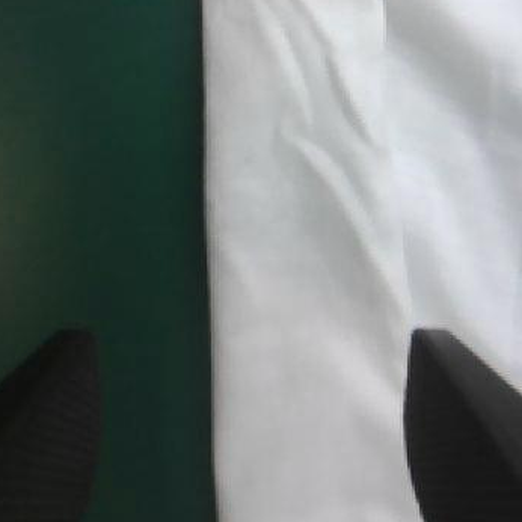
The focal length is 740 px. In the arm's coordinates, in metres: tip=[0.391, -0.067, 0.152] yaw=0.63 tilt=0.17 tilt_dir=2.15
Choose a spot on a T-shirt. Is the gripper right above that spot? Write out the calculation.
T-shirt: at (453, 163)
Where the gripper would land: (253, 258)
Offset right in the image ~ 0.049 m
Offset up in the image ~ 0.023 m
Image right, in the arm's axes = (cos(yaw), sin(yaw)) = (cos(0.63), sin(0.63)) = (0.808, 0.589)
Image up, in the arm's axes = (-sin(yaw), cos(yaw)) = (-0.589, 0.808)
Move = offset right * image right + offset up * image up = 0.049 * (0.808, 0.589) + 0.023 * (-0.589, 0.808) = (0.026, 0.047) m
Target = tip + move = (0.391, -0.067) + (0.026, 0.047) = (0.417, -0.020) m
Length of the move = sqrt(0.026**2 + 0.047**2) = 0.054 m
Lined up (within 0.02 m)? 0.054 >= 0.02, so no
